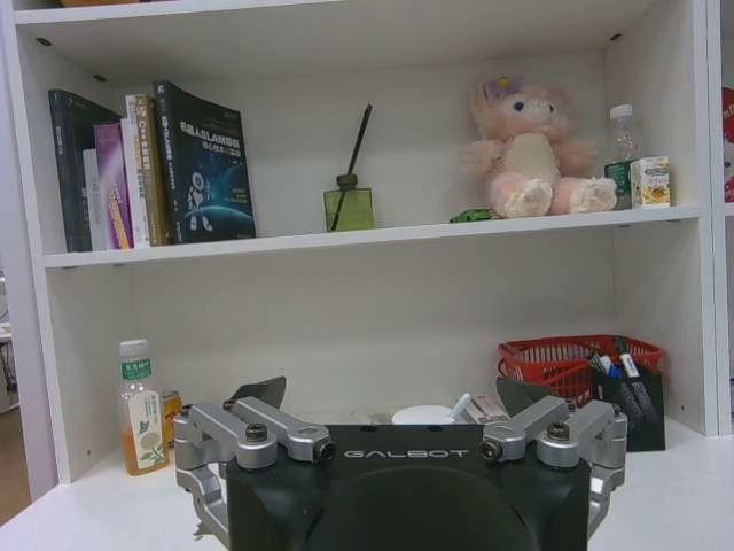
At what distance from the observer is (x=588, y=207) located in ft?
2.263

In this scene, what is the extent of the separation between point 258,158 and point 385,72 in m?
0.295

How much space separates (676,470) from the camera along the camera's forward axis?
58.6 centimetres

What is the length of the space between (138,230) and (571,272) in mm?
787

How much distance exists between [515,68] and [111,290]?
0.862 m

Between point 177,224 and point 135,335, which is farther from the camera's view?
point 135,335

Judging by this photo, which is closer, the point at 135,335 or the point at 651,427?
the point at 651,427

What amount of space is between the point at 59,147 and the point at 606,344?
101.8cm

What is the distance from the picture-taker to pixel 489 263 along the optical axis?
88.7 centimetres

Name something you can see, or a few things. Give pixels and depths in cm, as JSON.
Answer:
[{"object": "pink bear", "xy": [530, 150], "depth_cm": 76.4}]

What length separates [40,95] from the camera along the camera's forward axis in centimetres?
67.3

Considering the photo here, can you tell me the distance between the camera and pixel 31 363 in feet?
2.907

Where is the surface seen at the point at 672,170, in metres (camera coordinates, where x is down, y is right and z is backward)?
(-0.174, 0.469, -0.694)

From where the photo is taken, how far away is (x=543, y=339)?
2.915 feet

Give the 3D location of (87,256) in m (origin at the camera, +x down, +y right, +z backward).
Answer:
(-0.038, -0.411, -0.656)

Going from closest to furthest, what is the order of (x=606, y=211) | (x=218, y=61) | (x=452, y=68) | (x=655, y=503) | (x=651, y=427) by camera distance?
(x=655, y=503) → (x=651, y=427) → (x=606, y=211) → (x=218, y=61) → (x=452, y=68)

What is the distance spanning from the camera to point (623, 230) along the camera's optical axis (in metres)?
0.715

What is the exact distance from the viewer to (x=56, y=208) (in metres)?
0.689
